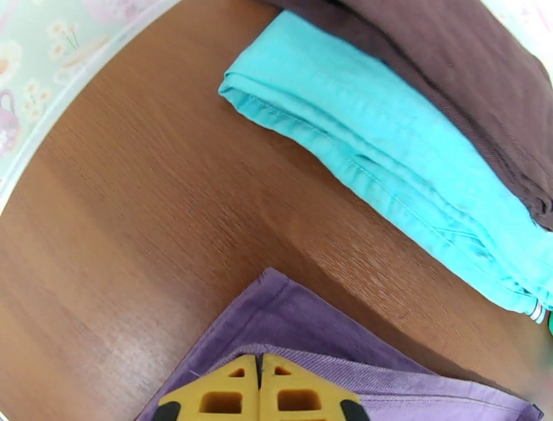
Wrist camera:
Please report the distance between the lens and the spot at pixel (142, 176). 15.7 centimetres or so.
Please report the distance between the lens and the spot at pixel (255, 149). 16.7 centimetres or so.
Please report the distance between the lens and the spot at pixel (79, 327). 14.4 centimetres or so.
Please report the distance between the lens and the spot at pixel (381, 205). 16.5 centimetres or so.
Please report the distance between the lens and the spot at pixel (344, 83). 15.4 centimetres or so.
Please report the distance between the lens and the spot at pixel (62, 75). 17.6 centimetres or so.
